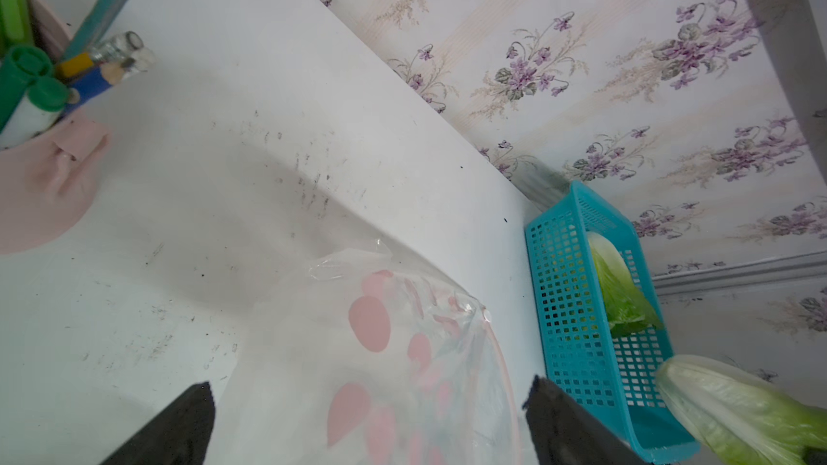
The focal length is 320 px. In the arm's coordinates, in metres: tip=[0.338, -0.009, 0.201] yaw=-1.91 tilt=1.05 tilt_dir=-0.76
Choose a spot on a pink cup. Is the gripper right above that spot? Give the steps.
Pink cup: at (1, 202)
Where the gripper would land: (221, 389)
Gap right in the picture ≈ -0.125 m
Gap up in the picture ≈ 0.074 m
Picture right, in the arm's axes = (cos(yaw), sin(yaw)) = (cos(-1.91), sin(-1.91)) = (-0.333, -0.943)
Picture up, in the arm's axes = (-sin(yaw), cos(yaw)) = (0.943, -0.333)
Move = gap right × picture right + gap up × picture up = -0.125 × (-0.333, -0.943) + 0.074 × (0.943, -0.333) = (0.111, 0.093) m
New position = tip + move = (0.338, -0.009) + (0.111, 0.093) = (0.449, 0.084) m
Length of the move = √(0.111² + 0.093²) = 0.145 m
Lined up (within 0.02 m)? 0.145 ≥ 0.02, so no
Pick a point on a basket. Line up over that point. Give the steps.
Basket: at (607, 378)
Where the gripper would land: (221, 389)
Gap right in the picture ≈ 0.431 m
Gap up in the picture ≈ 0.005 m
Picture right, in the arm's axes = (cos(yaw), sin(yaw)) = (cos(-1.91), sin(-1.91)) = (-0.333, -0.943)
Picture up, in the arm's axes = (-sin(yaw), cos(yaw)) = (0.943, -0.333)
Move = gap right × picture right + gap up × picture up = 0.431 × (-0.333, -0.943) + 0.005 × (0.943, -0.333) = (-0.139, -0.408) m
New position = tip + move = (0.338, -0.009) + (-0.139, -0.408) = (0.199, -0.417) m
Length of the move = √((-0.139)² + (-0.408)²) = 0.431 m
Already lined up (within 0.02 m)? 0.431 ≥ 0.02, so no
